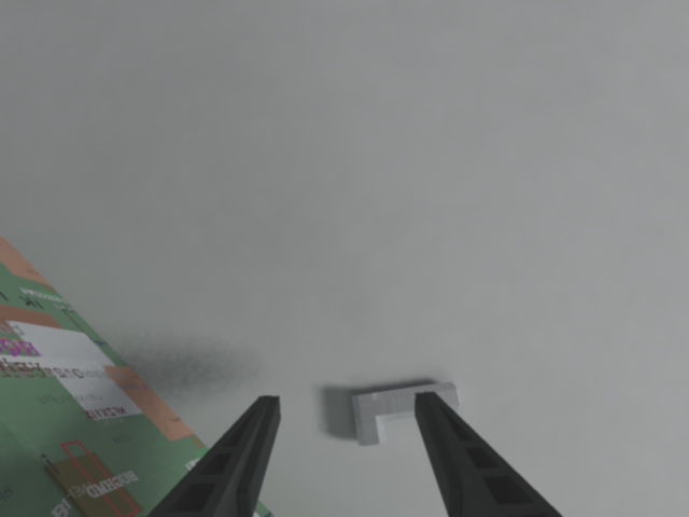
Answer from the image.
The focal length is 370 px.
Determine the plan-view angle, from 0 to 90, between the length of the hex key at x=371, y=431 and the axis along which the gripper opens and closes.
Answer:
7 degrees
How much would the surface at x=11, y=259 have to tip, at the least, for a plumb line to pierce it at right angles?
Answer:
90 degrees
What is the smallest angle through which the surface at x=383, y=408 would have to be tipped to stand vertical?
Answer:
89 degrees
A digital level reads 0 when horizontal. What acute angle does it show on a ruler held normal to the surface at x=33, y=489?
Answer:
90 degrees
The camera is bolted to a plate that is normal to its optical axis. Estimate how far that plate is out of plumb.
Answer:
72 degrees
